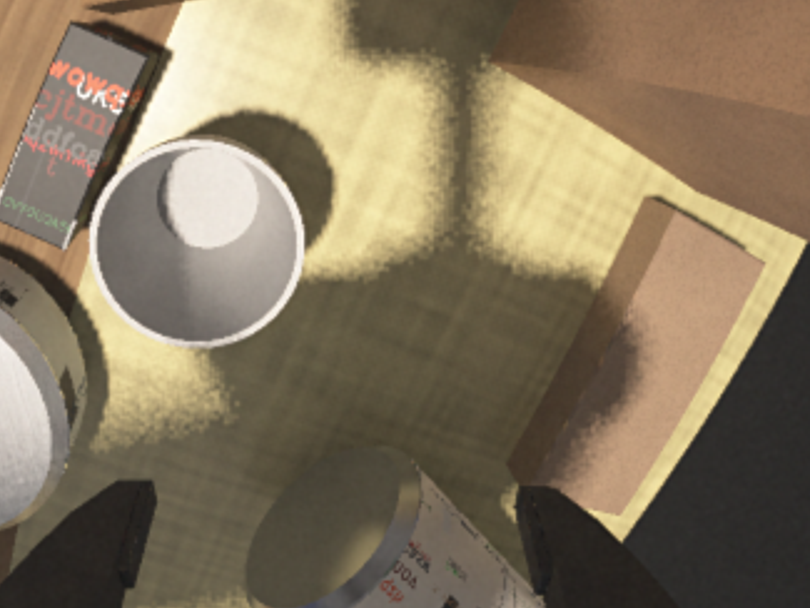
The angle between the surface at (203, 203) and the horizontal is 0°.
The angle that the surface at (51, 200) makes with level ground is 0°.
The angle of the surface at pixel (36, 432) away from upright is 89°.
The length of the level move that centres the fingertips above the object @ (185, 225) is 0.036 metres.
